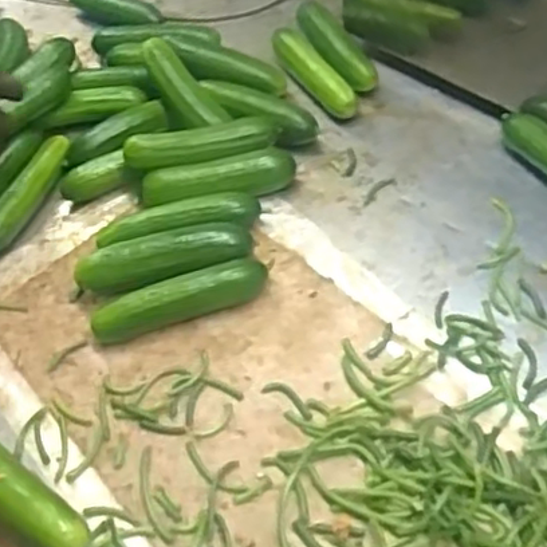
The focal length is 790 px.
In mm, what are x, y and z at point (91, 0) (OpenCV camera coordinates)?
(-188, -282, 775)

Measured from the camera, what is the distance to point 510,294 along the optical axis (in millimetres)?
541

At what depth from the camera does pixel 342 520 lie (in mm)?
456

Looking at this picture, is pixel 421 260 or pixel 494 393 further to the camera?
pixel 421 260

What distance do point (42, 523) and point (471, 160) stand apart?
0.402 metres

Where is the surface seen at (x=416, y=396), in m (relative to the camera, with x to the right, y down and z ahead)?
(0.085, 0.072, 0.499)

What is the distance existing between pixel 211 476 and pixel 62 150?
30.3 centimetres

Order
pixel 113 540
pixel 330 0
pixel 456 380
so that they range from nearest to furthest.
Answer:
pixel 113 540, pixel 456 380, pixel 330 0

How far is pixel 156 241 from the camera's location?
554 millimetres

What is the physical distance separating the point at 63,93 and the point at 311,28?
22.4 cm

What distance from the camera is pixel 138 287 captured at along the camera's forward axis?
0.537 meters

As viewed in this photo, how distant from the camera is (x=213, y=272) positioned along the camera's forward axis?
0.536m

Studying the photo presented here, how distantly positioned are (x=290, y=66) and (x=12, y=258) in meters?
0.285

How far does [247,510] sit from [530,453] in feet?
0.531

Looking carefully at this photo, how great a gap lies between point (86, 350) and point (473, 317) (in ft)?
0.849

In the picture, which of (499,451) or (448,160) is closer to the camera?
(499,451)

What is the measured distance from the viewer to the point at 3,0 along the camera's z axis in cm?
81.1

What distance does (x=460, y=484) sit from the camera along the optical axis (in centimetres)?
45.6

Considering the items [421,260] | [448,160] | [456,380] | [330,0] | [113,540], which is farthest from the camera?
[330,0]

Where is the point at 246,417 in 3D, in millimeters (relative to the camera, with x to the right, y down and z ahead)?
(-18, 87, 501)

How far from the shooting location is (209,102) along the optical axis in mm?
650

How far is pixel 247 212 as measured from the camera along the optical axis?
0.578 metres

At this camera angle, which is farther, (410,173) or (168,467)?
(410,173)
